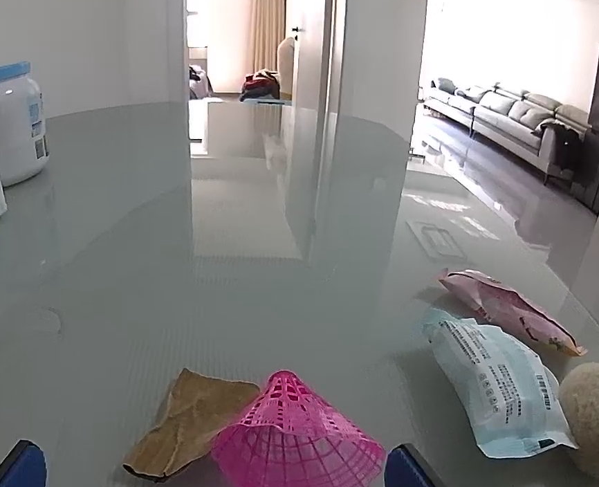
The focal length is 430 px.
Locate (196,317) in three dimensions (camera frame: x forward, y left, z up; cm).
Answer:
(26.4, 6.6, -4.7)

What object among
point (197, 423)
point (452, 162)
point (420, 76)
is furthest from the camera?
point (452, 162)

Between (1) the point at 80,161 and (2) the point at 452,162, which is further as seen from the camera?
(2) the point at 452,162

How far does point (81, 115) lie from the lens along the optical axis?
33.40 inches

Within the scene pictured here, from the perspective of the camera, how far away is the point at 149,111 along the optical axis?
0.87m

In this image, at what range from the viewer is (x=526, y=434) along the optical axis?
176 mm

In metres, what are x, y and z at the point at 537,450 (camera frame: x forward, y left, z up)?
(0.171, -0.125, -0.093)

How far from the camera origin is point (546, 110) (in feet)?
14.90

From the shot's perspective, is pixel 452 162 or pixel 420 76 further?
pixel 452 162

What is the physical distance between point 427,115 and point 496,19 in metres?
1.96

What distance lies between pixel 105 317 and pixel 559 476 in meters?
0.30

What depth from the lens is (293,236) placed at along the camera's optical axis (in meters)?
0.38

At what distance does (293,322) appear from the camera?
27.4cm

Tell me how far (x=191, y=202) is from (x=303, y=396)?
0.29 metres

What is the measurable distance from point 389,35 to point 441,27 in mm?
4960

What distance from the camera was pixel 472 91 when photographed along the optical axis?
5860mm

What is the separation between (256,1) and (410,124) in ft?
13.24

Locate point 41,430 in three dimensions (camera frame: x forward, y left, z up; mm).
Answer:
(167, 128, -91)

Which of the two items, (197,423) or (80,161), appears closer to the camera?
(197,423)

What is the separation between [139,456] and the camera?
0.521 ft

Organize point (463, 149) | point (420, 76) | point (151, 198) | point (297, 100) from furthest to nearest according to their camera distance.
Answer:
point (463, 149), point (297, 100), point (420, 76), point (151, 198)

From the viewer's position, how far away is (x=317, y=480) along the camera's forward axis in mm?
165

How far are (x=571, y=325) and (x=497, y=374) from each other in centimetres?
19.3
